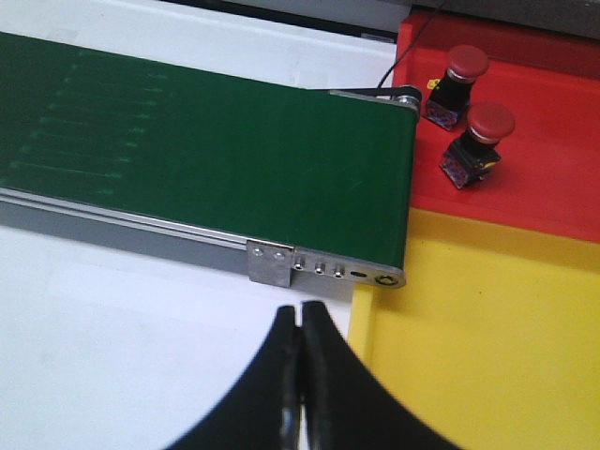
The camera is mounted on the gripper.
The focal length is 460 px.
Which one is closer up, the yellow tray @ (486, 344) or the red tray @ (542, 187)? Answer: Should be the yellow tray.
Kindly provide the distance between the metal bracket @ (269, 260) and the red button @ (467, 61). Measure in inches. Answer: Around 9.9in, point to point.
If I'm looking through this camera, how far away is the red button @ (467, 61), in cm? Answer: It's roughly 41.2cm from the lens.
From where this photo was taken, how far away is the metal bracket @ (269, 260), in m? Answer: About 0.335m.
